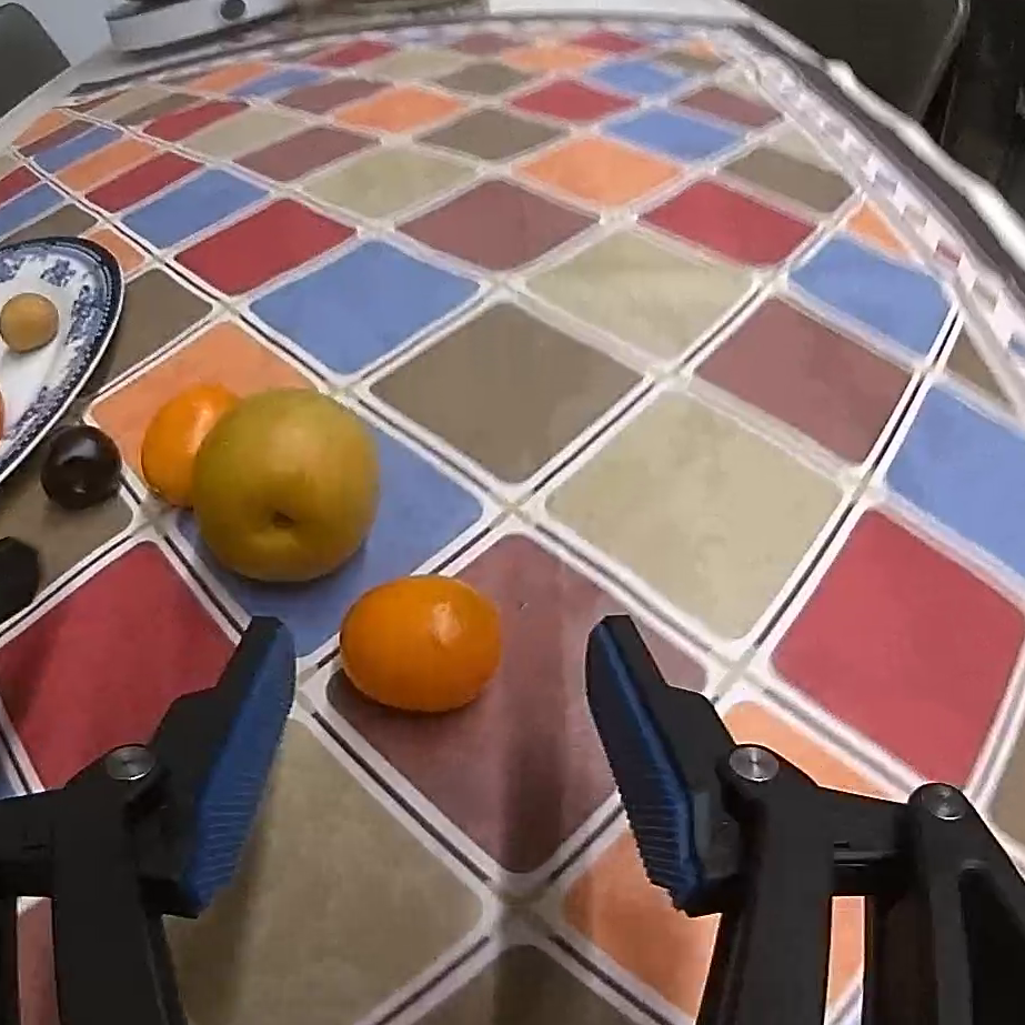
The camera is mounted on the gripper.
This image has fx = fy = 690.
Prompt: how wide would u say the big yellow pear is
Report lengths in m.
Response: Roughly 0.047 m.

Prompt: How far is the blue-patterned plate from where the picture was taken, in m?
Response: About 0.264 m.

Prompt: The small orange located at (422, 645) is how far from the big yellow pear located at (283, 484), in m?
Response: ~0.047 m

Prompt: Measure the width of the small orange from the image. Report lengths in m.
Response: roughly 0.035 m

